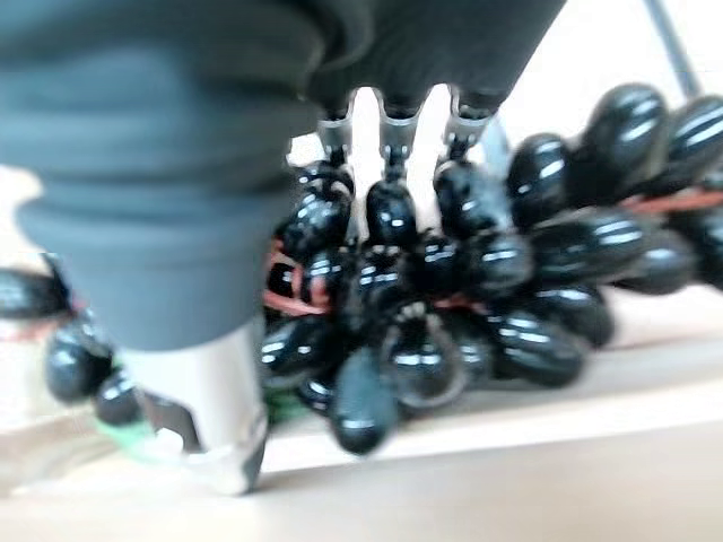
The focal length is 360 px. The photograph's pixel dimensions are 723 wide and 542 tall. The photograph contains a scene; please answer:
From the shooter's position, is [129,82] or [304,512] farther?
[304,512]

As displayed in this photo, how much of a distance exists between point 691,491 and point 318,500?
0.241 feet

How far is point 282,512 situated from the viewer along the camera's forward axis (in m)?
0.084

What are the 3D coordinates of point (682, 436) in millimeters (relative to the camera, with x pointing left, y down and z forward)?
(-72, 31, 74)

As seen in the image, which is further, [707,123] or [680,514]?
[707,123]

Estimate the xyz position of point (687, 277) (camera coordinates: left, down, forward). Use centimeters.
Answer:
(-8.3, -0.3, 8.5)

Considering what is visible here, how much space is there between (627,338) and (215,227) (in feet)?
0.402

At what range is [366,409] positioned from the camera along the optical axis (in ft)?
0.272

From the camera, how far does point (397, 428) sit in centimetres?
9.2

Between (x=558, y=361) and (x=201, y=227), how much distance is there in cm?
8.3

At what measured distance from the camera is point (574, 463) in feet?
0.247

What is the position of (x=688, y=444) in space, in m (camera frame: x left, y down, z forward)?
(-0.070, 0.032, 0.072)

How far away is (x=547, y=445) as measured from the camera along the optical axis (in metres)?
0.083

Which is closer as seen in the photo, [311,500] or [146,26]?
[146,26]

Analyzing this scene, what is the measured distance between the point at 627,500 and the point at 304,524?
6.4 centimetres

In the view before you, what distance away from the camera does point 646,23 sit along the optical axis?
0.163m

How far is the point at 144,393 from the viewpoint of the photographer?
0.208 feet

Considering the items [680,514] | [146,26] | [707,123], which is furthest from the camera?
[707,123]

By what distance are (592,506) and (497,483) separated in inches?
0.67

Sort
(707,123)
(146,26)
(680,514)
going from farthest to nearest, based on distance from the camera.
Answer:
(707,123)
(680,514)
(146,26)

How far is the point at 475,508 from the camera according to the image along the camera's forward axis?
0.071 meters

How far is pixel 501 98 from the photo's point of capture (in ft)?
0.276

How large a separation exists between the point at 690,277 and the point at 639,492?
0.181 feet
